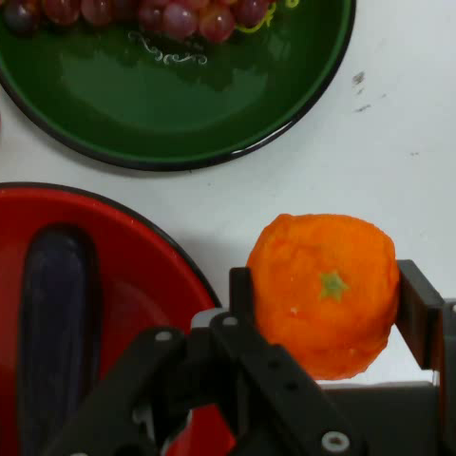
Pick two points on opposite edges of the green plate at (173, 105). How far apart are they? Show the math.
True span ≈ 18.3 cm
Edges: (5, 89), (329, 83)
Span in pixels = sqrt((329 - 5)^2 + (89 - 83)^2) = 324 px
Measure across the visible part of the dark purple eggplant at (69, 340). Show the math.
True span ≈ 4.1 cm
Edges: (18, 339), (100, 342)
Span in pixels = sqrt((100 - 18)^2 + (342 - 339)^2) = 82 px
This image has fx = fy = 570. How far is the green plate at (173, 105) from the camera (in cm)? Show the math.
Distance = focal length * true span / span in pixels = 570 * 18.3 / 324 = 32.2 cm
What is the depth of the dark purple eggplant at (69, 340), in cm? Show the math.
Distance = focal length * true span / span in pixels = 570 * 4.1 / 82 = 28.5 cm
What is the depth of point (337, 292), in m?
0.17
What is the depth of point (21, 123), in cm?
35.6
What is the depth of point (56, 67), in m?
0.36
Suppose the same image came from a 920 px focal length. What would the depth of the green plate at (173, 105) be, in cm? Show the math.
Distance = focal length * true span / span in pixels = 920 * 18.3 / 324 = 52.0 cm
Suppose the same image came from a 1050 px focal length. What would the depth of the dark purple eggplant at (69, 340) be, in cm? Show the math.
Distance = focal length * true span / span in pixels = 1050 * 4.1 / 82 = 52.5 cm
